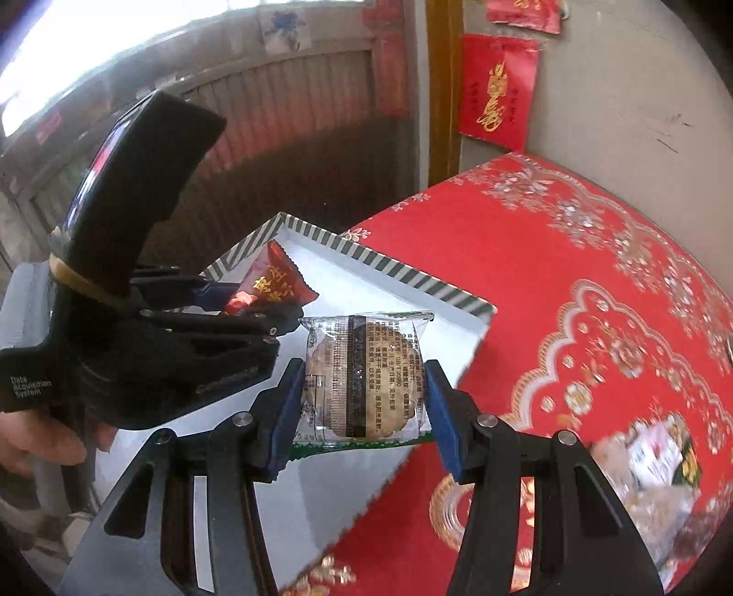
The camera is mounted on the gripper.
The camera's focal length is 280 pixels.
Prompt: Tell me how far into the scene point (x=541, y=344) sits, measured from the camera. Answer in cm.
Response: Roughly 19.7 cm from the viewpoint.

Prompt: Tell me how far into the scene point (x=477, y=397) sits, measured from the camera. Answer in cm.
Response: Roughly 17.8 cm from the viewpoint.

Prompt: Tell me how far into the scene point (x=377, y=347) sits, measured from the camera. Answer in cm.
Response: Roughly 11.7 cm from the viewpoint.

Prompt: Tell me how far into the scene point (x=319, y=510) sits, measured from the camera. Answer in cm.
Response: Roughly 13.5 cm from the viewpoint.

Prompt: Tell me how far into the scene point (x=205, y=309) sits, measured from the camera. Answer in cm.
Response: Roughly 16.2 cm from the viewpoint.

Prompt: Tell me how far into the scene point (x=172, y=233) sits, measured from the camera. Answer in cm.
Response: Roughly 35.8 cm from the viewpoint.

